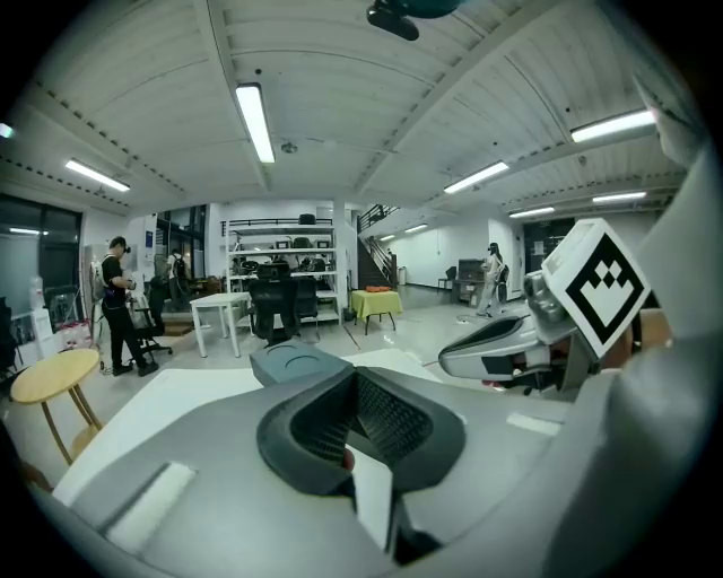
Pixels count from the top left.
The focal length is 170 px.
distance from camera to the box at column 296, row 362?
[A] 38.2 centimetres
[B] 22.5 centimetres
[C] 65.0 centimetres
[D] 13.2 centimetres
A
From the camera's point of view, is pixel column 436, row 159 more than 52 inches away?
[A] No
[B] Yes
B
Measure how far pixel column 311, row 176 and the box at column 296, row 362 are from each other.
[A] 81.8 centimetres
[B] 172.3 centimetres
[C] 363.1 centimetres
C
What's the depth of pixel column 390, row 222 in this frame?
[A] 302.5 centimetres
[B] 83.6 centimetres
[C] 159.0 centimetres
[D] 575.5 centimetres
D
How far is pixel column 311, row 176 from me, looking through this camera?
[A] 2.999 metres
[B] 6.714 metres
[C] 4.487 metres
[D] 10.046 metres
A
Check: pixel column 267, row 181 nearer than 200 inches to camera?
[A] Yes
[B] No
A
